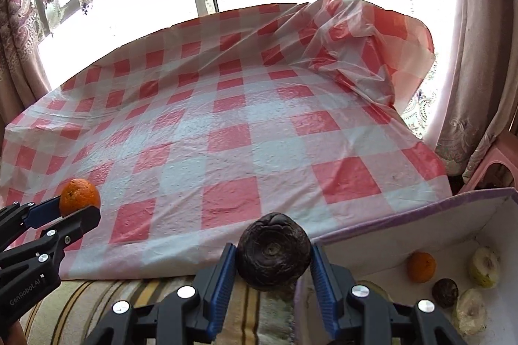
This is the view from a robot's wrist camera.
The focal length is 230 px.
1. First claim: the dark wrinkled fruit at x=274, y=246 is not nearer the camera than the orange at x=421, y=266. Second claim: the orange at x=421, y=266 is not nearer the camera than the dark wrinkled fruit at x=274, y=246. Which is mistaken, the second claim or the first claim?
the first claim
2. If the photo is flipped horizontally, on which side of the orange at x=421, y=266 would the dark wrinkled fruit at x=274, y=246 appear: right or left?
right
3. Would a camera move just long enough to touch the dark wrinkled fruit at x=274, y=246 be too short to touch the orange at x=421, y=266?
yes
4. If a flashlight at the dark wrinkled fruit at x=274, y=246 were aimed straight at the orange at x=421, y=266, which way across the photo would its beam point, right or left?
right
